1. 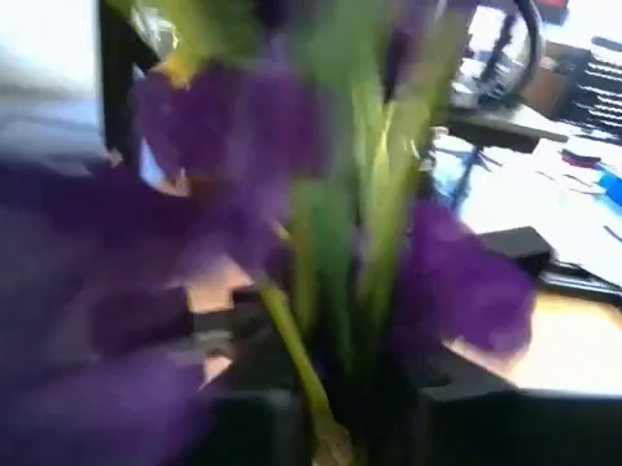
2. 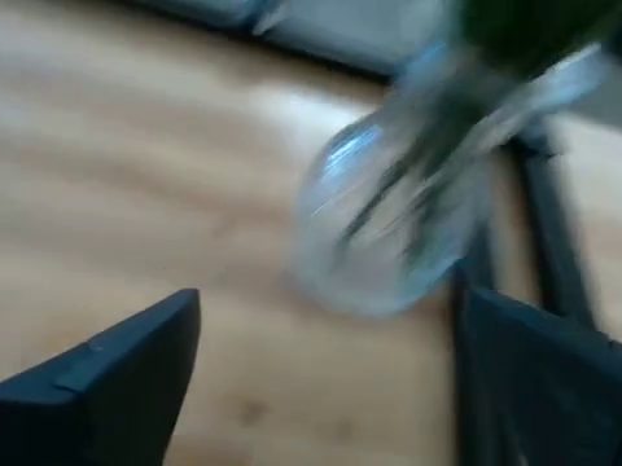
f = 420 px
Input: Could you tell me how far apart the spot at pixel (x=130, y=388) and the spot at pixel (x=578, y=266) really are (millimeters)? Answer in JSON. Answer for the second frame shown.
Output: {"value_mm": 239}
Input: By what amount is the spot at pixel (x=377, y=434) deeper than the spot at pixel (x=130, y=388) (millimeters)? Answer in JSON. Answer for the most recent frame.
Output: {"value_mm": 109}
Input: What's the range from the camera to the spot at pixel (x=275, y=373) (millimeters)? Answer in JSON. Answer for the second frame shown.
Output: {"value_mm": 181}
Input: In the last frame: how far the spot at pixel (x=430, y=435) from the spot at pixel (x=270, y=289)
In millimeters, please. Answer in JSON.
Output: {"value_mm": 96}
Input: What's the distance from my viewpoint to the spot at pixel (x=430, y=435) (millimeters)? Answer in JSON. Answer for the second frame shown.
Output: {"value_mm": 183}
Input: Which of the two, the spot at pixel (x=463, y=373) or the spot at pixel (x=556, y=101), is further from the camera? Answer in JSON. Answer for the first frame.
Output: {"value": "spot at pixel (x=556, y=101)"}
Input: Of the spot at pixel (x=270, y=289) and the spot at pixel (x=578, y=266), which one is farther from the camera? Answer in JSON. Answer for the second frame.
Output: {"value": "spot at pixel (x=578, y=266)"}
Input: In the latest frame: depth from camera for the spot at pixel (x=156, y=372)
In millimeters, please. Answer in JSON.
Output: {"value_mm": 79}
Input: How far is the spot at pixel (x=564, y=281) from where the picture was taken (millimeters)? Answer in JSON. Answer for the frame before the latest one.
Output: {"value_mm": 649}
